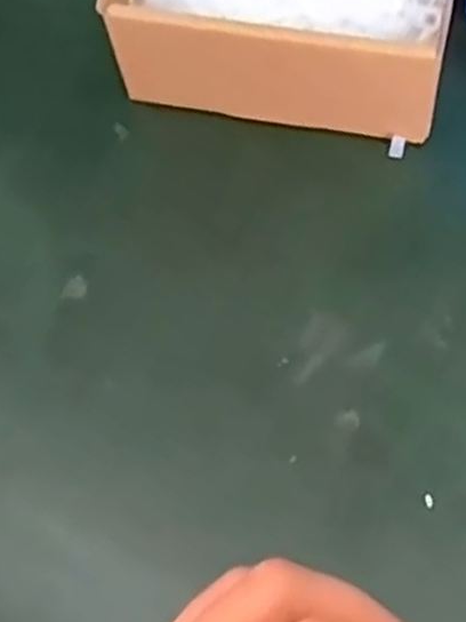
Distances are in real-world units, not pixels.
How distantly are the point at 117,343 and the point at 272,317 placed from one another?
58 millimetres

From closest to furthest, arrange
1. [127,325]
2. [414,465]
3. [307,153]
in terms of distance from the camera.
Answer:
1. [414,465]
2. [127,325]
3. [307,153]

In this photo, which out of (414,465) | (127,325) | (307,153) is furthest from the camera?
(307,153)

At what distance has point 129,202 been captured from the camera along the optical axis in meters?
0.37

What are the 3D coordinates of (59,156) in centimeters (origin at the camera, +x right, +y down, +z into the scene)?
(-7.3, -6.5, 38.3)

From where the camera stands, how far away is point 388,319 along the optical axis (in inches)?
13.07

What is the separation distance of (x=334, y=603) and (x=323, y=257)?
0.16 meters

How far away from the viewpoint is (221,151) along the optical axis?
38.0 cm

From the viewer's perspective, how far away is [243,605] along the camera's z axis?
0.22 m

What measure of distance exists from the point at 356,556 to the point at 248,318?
0.308 ft

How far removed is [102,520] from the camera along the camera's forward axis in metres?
0.31

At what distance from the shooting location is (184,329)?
340 mm

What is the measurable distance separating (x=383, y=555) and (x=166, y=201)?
0.16 meters

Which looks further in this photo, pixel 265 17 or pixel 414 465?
pixel 265 17

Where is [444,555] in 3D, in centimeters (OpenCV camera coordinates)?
(6.7, 7.6, 29.2)

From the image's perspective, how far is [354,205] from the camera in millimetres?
360

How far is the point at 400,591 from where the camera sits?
0.948 feet

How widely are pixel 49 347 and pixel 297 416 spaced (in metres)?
0.09

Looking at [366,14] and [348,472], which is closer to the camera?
[348,472]

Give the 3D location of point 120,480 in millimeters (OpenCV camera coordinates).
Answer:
(-38, 57, 318)

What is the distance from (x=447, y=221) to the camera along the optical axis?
349 mm

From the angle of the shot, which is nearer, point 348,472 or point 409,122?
point 348,472
